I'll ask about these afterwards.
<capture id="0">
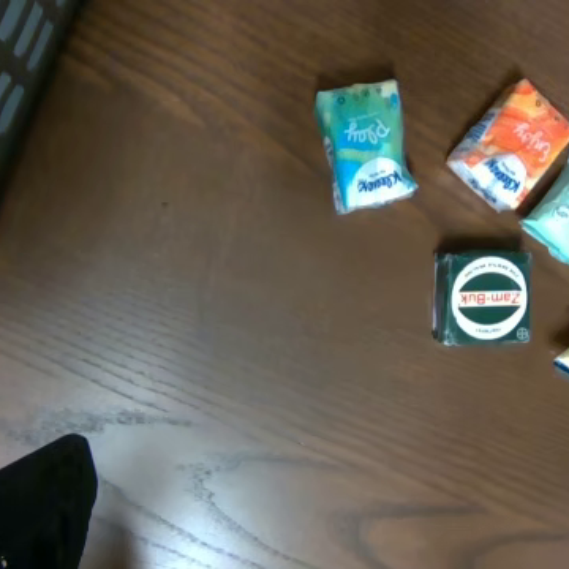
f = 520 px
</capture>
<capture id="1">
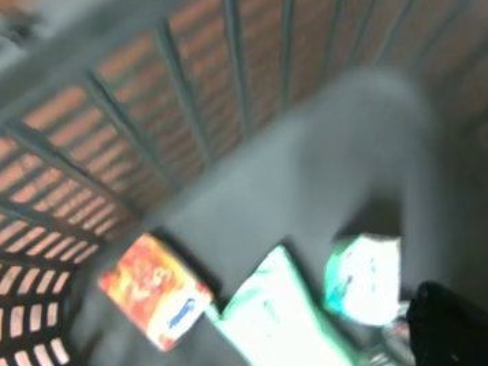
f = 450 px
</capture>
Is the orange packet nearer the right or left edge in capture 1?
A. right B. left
B

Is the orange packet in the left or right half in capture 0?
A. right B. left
A

